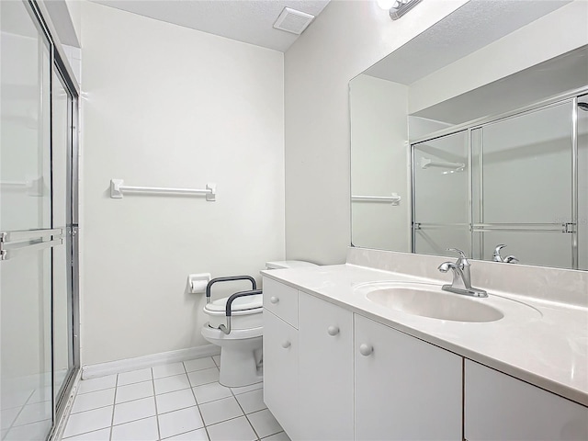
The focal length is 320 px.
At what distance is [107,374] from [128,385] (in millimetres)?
224

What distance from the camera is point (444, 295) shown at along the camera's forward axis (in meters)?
1.10

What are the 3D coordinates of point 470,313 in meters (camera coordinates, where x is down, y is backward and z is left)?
(0.29, -1.01, -0.55)

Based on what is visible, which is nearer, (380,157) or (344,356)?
(344,356)

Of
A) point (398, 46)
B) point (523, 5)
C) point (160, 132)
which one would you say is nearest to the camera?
point (523, 5)

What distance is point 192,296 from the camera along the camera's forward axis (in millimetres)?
2266

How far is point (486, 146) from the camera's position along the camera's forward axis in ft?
3.73

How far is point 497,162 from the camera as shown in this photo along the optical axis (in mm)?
1101

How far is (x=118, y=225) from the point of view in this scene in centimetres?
206

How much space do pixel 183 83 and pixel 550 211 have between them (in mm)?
2203

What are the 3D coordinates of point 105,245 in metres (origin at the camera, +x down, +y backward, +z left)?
(0.16, -2.03, 1.18)

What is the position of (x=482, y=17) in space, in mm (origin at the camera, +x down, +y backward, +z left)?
(-724, -1158, -675)

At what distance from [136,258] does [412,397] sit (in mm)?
1890

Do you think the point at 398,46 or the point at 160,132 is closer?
the point at 398,46

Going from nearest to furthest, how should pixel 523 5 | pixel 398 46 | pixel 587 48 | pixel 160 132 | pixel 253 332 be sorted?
pixel 587 48, pixel 523 5, pixel 398 46, pixel 253 332, pixel 160 132

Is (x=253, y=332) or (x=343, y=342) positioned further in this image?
(x=253, y=332)

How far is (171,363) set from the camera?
219 cm

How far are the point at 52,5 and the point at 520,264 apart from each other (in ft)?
7.17

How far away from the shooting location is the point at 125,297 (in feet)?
6.84

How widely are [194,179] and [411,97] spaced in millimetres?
1492

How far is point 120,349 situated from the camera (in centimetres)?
207

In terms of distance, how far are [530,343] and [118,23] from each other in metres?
2.61

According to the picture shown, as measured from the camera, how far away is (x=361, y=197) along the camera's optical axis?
5.75 feet
